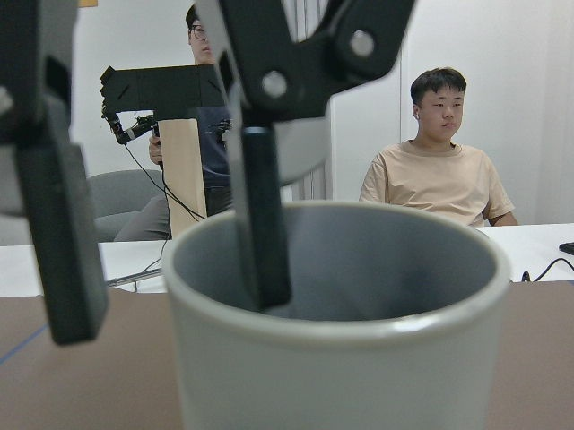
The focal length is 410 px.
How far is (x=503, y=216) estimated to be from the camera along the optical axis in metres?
1.605

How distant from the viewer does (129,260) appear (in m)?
1.205

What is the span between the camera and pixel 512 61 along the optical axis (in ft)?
7.765

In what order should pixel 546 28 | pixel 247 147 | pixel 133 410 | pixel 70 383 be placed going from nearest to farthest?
pixel 247 147 → pixel 133 410 → pixel 70 383 → pixel 546 28

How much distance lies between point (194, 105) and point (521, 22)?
2.073 meters

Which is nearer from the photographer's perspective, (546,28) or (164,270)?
(164,270)

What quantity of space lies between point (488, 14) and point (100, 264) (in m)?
2.746

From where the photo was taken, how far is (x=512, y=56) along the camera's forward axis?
2.362m

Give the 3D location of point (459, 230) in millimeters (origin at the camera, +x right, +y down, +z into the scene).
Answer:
(50, 5, 121)

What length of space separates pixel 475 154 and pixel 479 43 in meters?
1.088

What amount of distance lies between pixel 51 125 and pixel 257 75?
45 mm

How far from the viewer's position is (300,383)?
7.6cm

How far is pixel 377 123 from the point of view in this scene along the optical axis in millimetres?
2492

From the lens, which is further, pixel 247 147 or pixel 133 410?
pixel 133 410

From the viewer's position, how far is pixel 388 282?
139 mm

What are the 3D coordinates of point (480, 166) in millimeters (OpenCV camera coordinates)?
(748, -185, 1614)

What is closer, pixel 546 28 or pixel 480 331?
pixel 480 331

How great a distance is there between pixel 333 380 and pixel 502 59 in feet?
9.030

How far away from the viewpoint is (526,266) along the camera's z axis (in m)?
0.992

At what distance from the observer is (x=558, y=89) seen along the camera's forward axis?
2278 mm

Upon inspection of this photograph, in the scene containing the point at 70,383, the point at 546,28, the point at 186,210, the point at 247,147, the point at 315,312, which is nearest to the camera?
the point at 247,147

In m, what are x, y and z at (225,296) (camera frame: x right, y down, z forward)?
(-0.020, 0.027, 0.135)

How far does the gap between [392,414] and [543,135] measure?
111.19 inches
